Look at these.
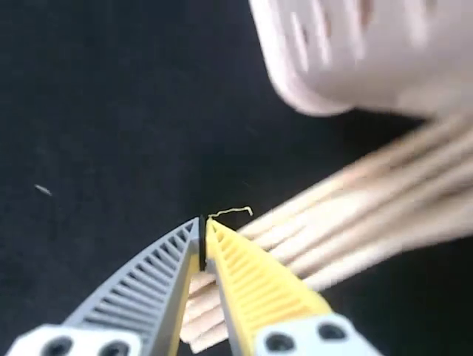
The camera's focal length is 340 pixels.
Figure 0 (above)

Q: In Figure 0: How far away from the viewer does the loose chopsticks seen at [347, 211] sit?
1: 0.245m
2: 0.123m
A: 2
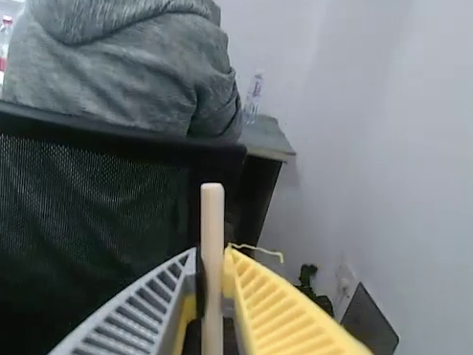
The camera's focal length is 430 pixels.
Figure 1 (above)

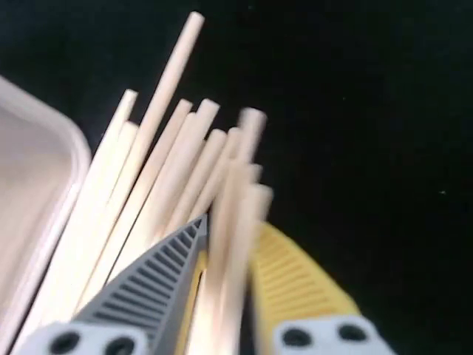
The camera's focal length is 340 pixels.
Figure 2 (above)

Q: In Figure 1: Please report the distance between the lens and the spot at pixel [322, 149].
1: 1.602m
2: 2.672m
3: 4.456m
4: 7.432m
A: 1
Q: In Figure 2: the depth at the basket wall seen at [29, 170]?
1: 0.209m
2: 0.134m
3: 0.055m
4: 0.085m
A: 2
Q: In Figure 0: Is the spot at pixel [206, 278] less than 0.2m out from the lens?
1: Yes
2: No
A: 1
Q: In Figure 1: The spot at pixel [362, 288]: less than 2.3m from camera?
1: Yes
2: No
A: 1
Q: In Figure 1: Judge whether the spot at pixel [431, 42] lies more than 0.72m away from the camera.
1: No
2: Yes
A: 2
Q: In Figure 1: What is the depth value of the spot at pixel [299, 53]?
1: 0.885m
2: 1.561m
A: 2
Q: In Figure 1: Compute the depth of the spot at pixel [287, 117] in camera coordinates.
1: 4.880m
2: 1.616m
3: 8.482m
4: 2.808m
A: 2
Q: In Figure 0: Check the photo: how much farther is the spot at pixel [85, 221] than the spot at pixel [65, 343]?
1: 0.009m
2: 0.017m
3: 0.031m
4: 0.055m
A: 4
